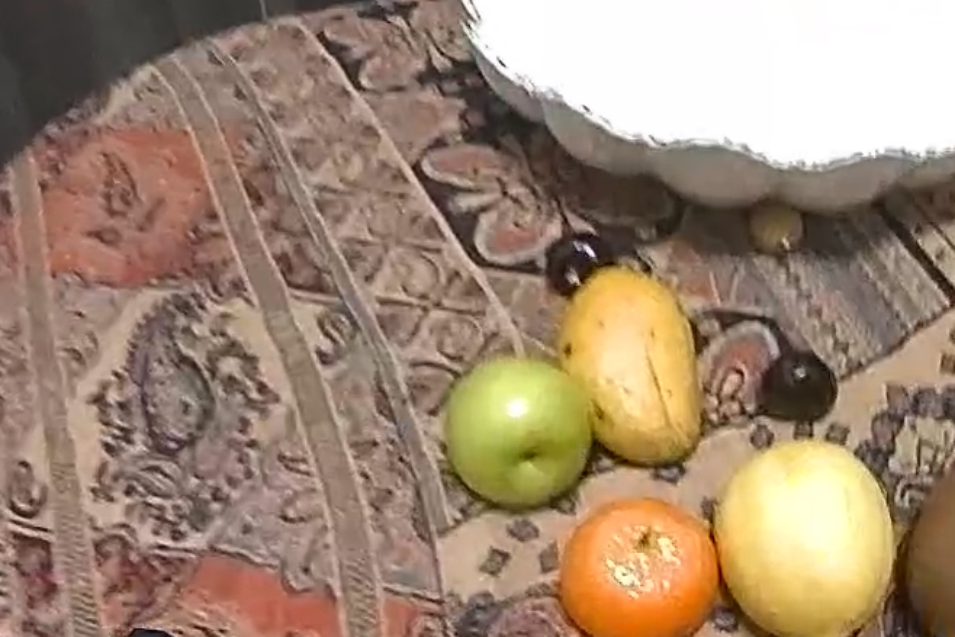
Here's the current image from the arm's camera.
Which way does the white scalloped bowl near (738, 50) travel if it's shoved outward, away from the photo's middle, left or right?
Right
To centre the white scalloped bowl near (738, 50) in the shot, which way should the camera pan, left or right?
Right
